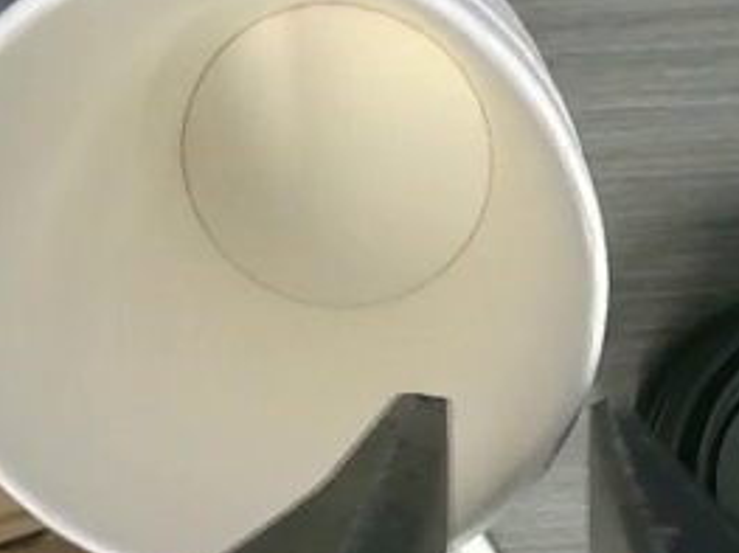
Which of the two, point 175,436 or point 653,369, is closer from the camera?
point 175,436

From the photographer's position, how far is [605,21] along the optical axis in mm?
293

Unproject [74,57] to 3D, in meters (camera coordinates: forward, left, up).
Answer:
(0.150, 0.037, 0.028)

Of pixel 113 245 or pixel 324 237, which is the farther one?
pixel 324 237

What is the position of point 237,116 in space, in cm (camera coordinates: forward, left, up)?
(21.4, 2.4, 3.0)

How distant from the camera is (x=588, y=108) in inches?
11.77

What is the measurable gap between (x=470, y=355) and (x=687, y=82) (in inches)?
5.74

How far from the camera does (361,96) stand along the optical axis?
0.213 m

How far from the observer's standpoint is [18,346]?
156mm

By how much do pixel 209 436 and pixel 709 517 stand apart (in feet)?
0.318

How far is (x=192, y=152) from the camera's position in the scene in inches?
8.43

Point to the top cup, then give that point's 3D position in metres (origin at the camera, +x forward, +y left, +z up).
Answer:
(116,282), at (0.181, 0.039, -0.001)

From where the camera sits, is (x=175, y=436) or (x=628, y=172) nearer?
(x=175, y=436)

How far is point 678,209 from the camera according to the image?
30.4cm

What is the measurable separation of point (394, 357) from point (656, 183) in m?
0.132

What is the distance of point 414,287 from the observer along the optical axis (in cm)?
21.9

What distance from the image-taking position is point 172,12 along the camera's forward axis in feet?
0.547

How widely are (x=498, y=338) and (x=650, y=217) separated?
14.2 centimetres
